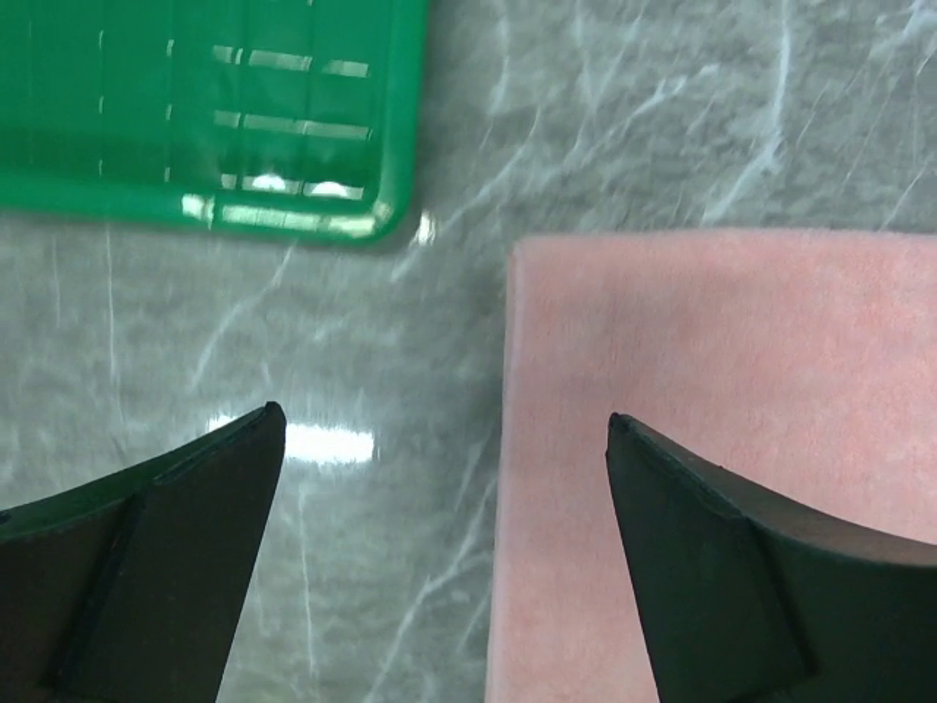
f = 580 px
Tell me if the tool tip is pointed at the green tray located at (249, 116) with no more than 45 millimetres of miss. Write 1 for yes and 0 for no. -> 0
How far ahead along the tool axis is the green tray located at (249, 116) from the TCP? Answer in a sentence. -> Along the tool axis, the green tray located at (249, 116) sits beyond the tool tip by 14.5 centimetres.
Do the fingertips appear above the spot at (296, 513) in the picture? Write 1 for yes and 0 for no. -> 1.
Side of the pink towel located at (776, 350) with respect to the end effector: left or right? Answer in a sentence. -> Relative to the gripper, the pink towel located at (776, 350) is on the right.
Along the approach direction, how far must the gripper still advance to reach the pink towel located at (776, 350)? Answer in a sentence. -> The remaining forward travel before the fingers are even with the pink towel located at (776, 350) is 9.2 centimetres.
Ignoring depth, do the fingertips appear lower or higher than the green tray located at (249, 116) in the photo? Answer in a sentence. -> The fingertips are lower in the photo.
